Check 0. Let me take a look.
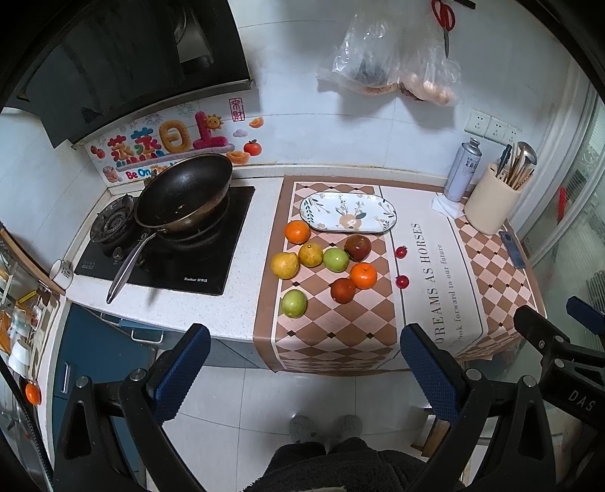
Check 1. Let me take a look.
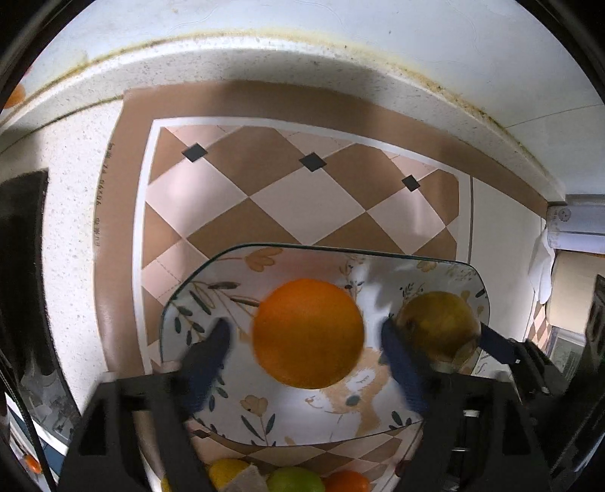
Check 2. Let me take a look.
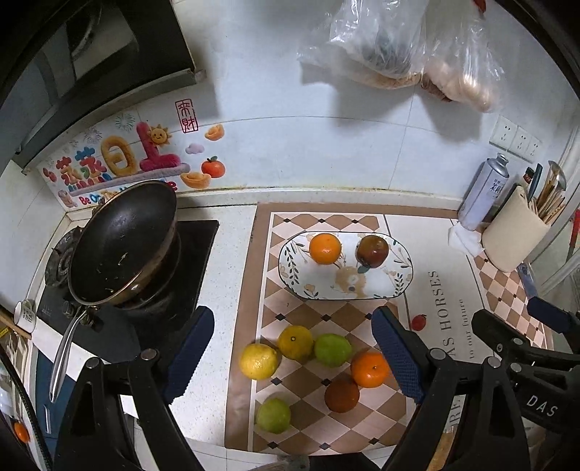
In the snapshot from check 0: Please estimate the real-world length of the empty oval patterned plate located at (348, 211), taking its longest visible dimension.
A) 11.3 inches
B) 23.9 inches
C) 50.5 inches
A
